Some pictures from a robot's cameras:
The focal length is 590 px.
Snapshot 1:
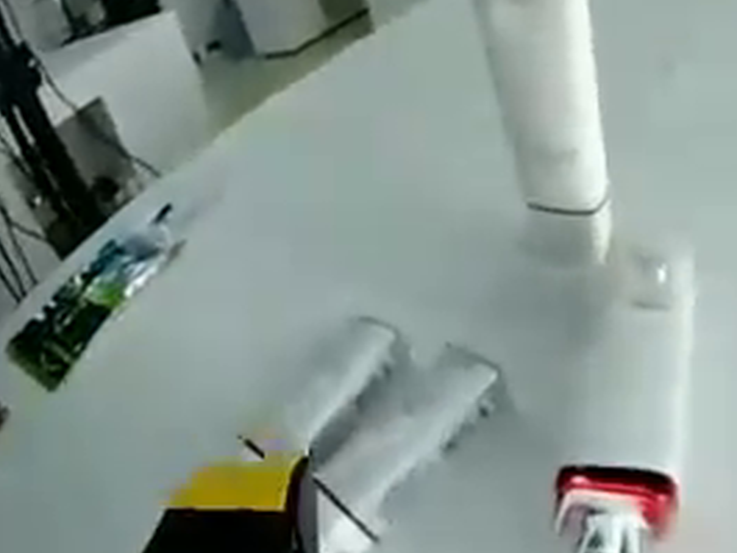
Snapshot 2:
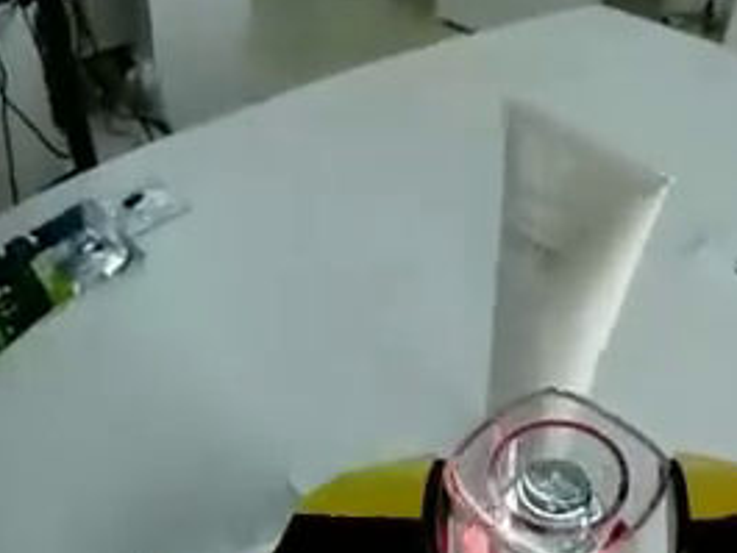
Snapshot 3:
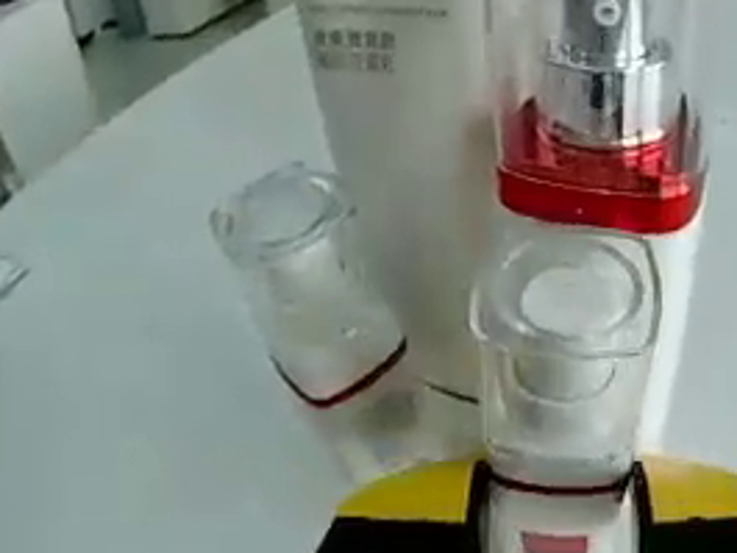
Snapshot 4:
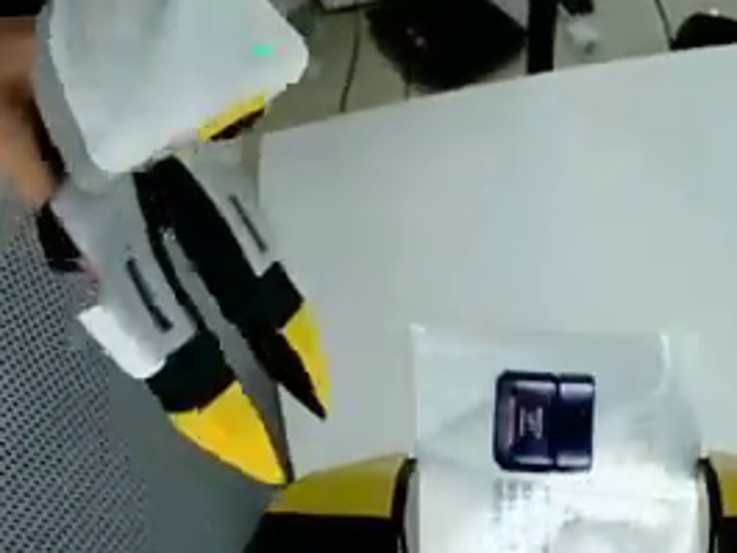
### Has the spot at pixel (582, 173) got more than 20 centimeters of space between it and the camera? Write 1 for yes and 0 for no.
1

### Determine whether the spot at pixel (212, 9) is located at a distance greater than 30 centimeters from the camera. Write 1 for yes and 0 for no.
0

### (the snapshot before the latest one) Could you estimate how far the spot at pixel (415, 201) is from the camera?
about 12.4 centimeters

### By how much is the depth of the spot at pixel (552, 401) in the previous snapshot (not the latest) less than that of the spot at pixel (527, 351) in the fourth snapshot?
2.9 centimeters

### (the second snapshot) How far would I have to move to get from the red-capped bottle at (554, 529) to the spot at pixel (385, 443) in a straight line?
about 21.3 centimeters

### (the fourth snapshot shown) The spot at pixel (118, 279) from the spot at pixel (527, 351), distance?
about 13.4 centimeters

